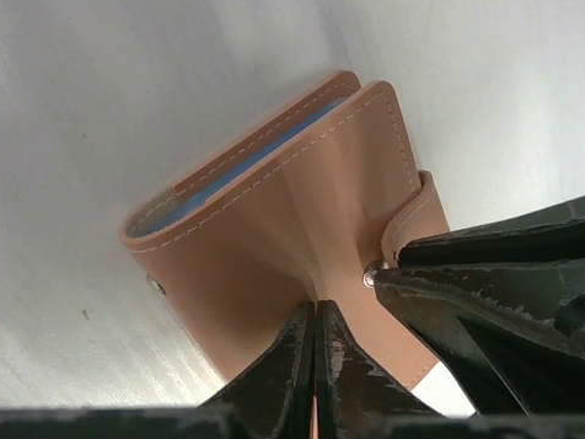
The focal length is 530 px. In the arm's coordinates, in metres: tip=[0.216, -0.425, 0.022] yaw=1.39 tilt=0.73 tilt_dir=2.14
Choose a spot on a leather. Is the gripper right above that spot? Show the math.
Leather: at (322, 210)
Going straight down, the gripper lands at: (285, 285)
Offset right in the image: about 0.002 m
Offset up in the image: about 0.029 m
Image right, in the arm's axes = (cos(yaw), sin(yaw)) = (cos(1.39), sin(1.39)) = (0.180, 0.984)
Image up, in the arm's axes = (-sin(yaw), cos(yaw)) = (-0.984, 0.180)
Move = offset right * image right + offset up * image up = 0.002 * (0.180, 0.984) + 0.029 * (-0.984, 0.180) = (-0.028, 0.007) m
New position = tip + move = (0.216, -0.425) + (-0.028, 0.007) = (0.188, -0.418) m
Distance to move = sqrt((-0.028)^2 + 0.007^2) = 0.029 m
Lined up (within 0.02 m)? 0.029 >= 0.02, so no
